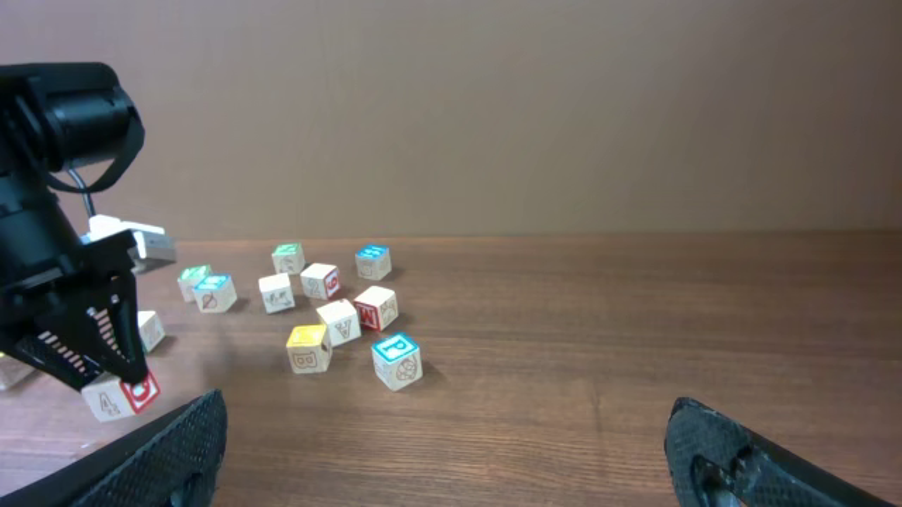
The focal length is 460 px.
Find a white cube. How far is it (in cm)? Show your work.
Pixel: (340, 318)
Edges: (333, 303), (348, 340)
Apparent size = sqrt((348 - 333)^2 + (340 - 303)^2) = 40 px
Actual size: about 3.7 cm
Depth = focal length * actual size / apparent size = 460 * 3.7 / 40 = 42.5 cm
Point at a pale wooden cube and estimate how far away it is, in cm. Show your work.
Pixel: (307, 345)
Edges: (309, 326), (309, 372)
Apparent size = 372 - 326 = 46 px
Actual size: about 4.0 cm
Depth = focal length * actual size / apparent size = 460 * 4.0 / 46 = 40.0 cm
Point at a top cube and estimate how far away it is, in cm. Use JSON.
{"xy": [374, 258], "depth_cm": 52.9}
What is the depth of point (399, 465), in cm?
30.5
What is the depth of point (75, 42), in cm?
58.2
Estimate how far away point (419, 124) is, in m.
0.58
